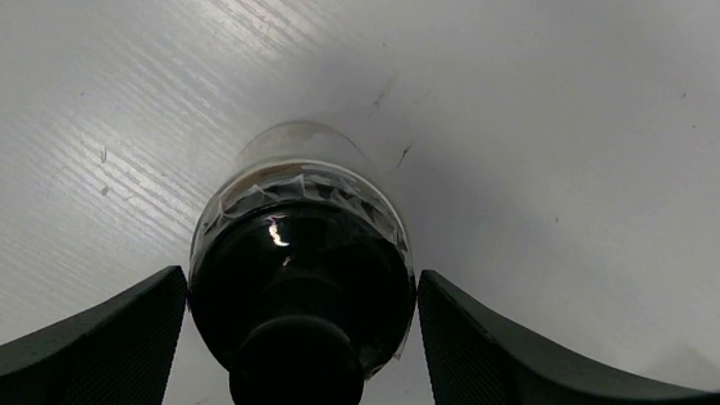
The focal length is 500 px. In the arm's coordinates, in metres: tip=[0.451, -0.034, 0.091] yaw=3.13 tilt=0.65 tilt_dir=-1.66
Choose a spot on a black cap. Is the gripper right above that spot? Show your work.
Black cap: at (297, 383)
Where the gripper would land: (298, 276)
Offset right in the picture ~ -0.001 m
Offset up in the picture ~ -0.001 m
Picture right, in the arm's axes = (cos(yaw), sin(yaw)) = (cos(3.13), sin(3.13)) = (-1.000, 0.012)
Picture up, in the arm's axes = (-sin(yaw), cos(yaw)) = (-0.012, -1.000)
Move = offset right * picture right + offset up * picture up = -0.001 * (-1.000, 0.012) + (-0.001) * (-0.012, -1.000) = (0.001, 0.001) m
New position = tip + move = (0.451, -0.034) + (0.001, 0.001) = (0.452, -0.033) m
Length of the move = sqrt(0.001**2 + 0.001**2) = 0.001 m
Lined up (within 0.02 m)? 0.001 < 0.02, so yes
